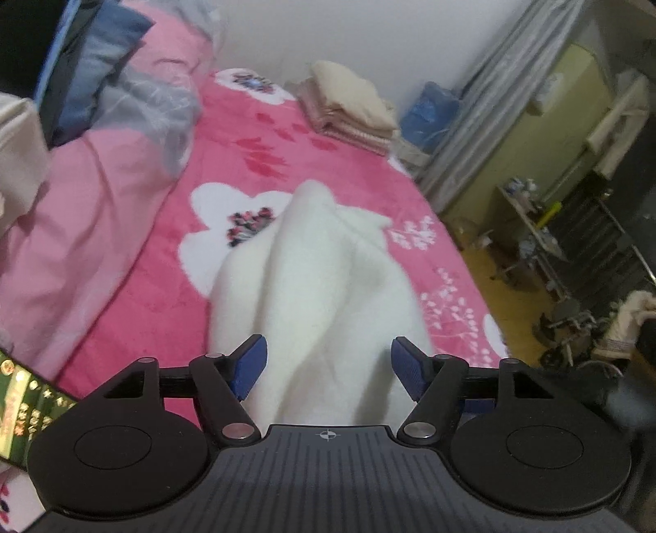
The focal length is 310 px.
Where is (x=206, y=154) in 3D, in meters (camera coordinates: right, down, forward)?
(-0.193, -0.181, 0.430)

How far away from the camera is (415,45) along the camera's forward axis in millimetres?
1312

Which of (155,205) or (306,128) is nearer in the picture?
(155,205)

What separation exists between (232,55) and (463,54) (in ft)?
4.297

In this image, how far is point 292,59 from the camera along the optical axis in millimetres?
1291

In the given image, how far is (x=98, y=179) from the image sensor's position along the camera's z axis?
0.206m

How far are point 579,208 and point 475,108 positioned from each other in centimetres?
178.6

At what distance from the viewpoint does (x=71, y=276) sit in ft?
0.594

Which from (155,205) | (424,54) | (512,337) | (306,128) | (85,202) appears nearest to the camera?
(85,202)

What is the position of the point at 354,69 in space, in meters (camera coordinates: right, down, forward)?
(0.134, -1.083, 1.398)

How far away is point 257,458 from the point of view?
0.054m

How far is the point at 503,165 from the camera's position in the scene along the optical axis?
1676 millimetres

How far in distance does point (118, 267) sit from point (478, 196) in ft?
6.807

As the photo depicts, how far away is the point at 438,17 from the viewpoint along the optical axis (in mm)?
1170

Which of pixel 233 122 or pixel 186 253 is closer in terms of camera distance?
pixel 186 253

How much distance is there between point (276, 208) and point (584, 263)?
9.901 ft

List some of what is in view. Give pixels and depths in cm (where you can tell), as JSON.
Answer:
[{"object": "plush pink blanket", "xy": [263, 156], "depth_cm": 51.3}, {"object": "fluffy matt white fleece", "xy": [320, 287]}]

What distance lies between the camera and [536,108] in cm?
135.1
